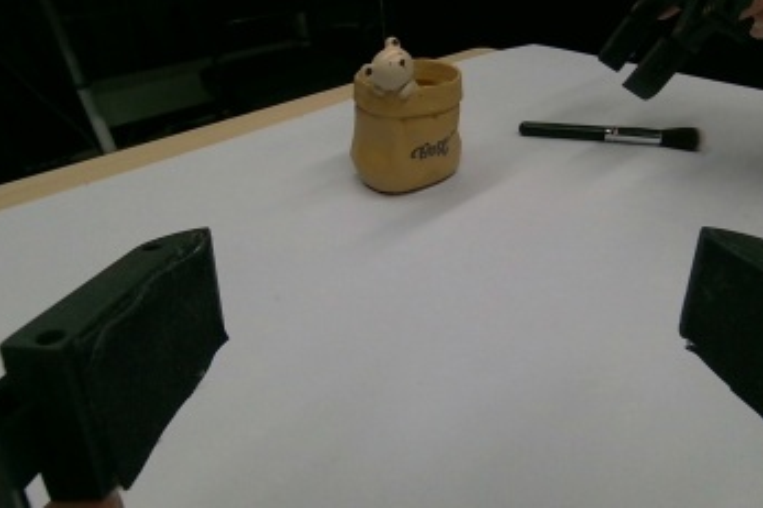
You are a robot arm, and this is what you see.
In reality, the cup located at 407,130 is 0.074 meters wide.
A string stretched from the brush located at 610,135 to the cup located at 407,130 would measure 0.198 meters.
Between the brush located at 610,135 and the cup located at 407,130, the object deeper in the scene is the brush.
